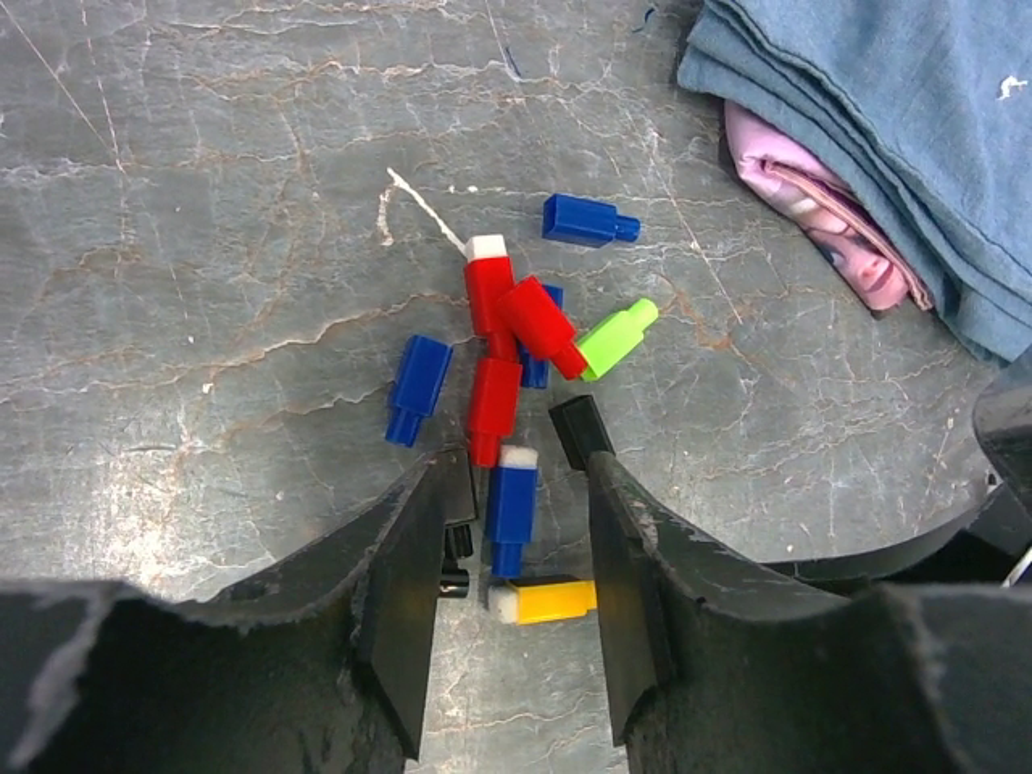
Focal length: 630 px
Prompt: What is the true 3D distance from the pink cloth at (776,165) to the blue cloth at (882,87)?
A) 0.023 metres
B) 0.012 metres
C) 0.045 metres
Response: C

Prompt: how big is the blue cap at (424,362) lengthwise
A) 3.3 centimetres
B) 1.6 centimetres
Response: A

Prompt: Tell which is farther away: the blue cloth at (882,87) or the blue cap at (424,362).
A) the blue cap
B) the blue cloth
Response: B

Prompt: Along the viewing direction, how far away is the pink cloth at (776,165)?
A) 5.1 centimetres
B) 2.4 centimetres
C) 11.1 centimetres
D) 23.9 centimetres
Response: D

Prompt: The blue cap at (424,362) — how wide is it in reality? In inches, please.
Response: 0.5 inches

